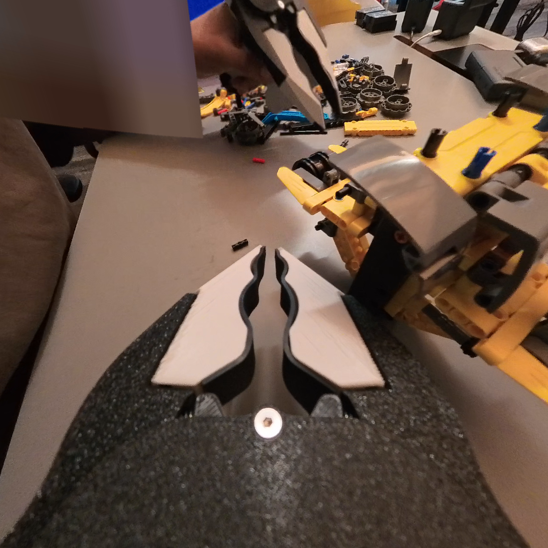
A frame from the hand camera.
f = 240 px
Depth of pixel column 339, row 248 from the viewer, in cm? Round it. roughly 18 centimeters
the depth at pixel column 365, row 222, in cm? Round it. roughly 14 centimeters
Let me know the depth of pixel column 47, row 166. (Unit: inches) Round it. roughly 9 inches
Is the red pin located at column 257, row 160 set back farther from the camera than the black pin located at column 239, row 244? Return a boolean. true
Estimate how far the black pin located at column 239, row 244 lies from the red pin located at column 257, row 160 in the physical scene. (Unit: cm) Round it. roughly 13 centimeters
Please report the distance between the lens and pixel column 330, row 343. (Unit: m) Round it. roughly 0.08 meters
